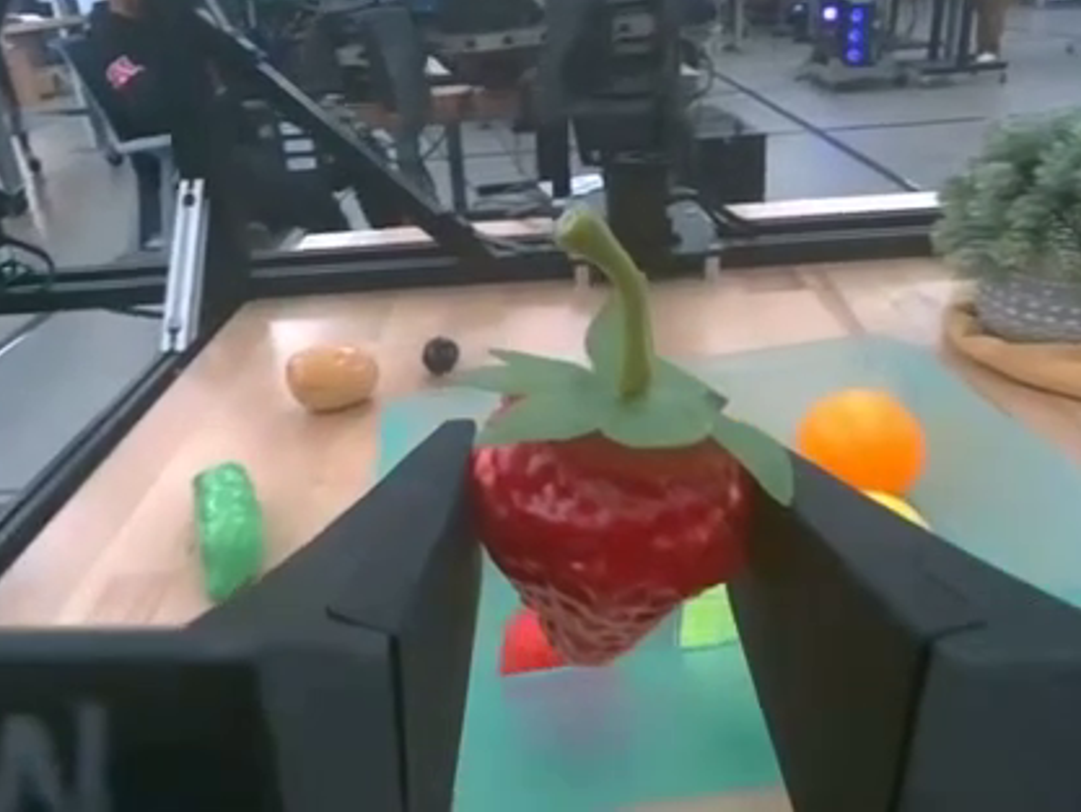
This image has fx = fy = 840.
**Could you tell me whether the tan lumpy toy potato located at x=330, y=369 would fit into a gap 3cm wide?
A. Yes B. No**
B. No

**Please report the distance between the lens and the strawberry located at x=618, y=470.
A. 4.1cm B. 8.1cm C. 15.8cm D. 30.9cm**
B. 8.1cm

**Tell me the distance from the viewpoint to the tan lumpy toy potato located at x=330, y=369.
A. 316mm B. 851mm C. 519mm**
C. 519mm

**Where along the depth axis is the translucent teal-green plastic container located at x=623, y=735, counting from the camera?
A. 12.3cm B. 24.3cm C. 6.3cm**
B. 24.3cm

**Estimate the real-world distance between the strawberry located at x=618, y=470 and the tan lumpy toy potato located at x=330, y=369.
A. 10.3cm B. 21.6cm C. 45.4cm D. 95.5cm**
C. 45.4cm

